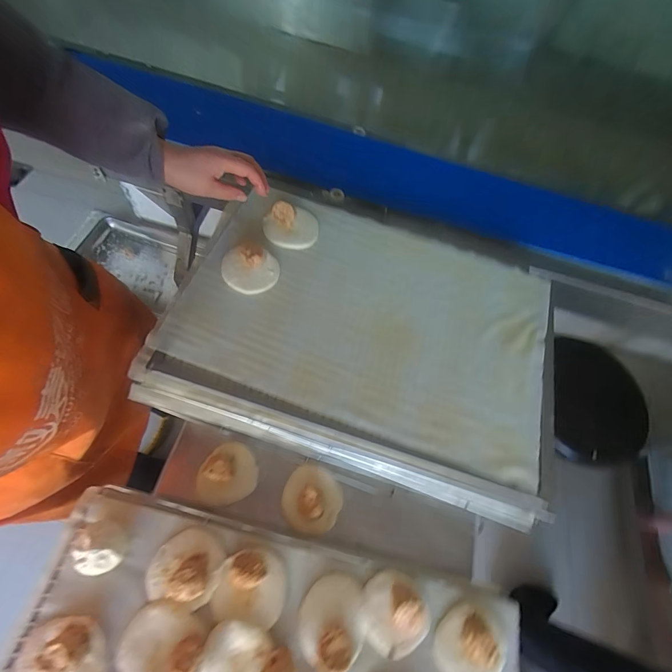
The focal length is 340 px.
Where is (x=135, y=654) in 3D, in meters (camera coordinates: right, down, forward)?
(-0.228, 0.362, 0.390)

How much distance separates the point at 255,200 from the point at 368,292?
27.9cm

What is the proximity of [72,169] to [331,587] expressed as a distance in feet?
6.163

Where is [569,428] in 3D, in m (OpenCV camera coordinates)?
(0.593, 0.236, 0.874)

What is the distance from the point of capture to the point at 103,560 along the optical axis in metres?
0.406

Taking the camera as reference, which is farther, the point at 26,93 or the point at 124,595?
the point at 124,595

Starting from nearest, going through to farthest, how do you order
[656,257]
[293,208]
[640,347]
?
[293,208] → [656,257] → [640,347]

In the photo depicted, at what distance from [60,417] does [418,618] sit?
0.465 meters

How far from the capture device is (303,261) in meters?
0.600

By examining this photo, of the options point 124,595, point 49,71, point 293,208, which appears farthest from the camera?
point 293,208

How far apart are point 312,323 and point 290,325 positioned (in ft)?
0.118

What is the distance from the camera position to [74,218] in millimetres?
1592

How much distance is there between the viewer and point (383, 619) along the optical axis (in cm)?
43.3

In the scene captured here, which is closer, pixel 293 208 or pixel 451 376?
pixel 451 376

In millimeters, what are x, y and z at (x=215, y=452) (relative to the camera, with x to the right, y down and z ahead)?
(-185, 179, 529)

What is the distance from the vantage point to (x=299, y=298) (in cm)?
57.4

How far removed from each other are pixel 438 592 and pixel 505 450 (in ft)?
0.709

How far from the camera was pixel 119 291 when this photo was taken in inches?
23.38

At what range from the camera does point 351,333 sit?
1.854ft

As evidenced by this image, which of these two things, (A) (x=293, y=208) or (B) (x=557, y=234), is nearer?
(A) (x=293, y=208)

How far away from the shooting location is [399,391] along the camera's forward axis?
531 millimetres

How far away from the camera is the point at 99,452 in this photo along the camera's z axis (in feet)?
1.815

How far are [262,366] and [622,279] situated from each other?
31.76 inches
